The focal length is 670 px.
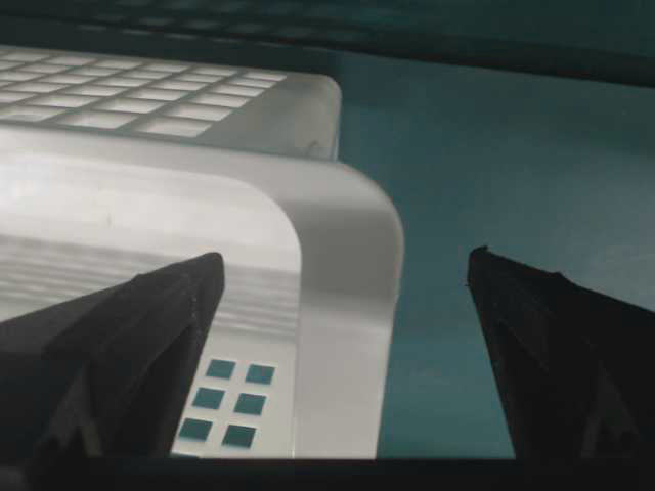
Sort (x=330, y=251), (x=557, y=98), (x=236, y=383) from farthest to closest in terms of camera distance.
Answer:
(x=236, y=383) > (x=557, y=98) > (x=330, y=251)

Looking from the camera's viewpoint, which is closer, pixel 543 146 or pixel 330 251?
pixel 330 251

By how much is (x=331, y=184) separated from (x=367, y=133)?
12.3 cm

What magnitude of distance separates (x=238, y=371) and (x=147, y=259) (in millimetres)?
55

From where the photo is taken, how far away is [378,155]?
0.741 feet

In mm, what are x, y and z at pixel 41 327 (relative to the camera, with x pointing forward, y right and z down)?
(96, -41, 11)

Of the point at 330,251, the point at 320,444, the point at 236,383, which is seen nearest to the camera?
the point at 330,251

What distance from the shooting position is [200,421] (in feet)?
0.778

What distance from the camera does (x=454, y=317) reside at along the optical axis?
0.251 metres

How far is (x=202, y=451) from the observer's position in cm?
22.0

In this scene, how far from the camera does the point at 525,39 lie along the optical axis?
0.672ft

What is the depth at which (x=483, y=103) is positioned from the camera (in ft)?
0.699

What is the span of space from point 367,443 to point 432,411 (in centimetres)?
15.1

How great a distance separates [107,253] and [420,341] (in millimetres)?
125

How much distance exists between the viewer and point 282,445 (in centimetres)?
22.6

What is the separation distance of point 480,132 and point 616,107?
0.138ft

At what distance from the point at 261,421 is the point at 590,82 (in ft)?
0.509

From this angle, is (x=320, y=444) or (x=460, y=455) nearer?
(x=320, y=444)

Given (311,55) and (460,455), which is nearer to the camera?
(311,55)

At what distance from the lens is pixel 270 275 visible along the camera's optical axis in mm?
252

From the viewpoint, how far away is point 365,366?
0.389 feet

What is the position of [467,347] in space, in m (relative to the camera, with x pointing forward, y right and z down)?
(0.257, 0.056, 0.036)

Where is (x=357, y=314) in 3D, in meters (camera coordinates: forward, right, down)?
(0.114, 0.006, 0.010)
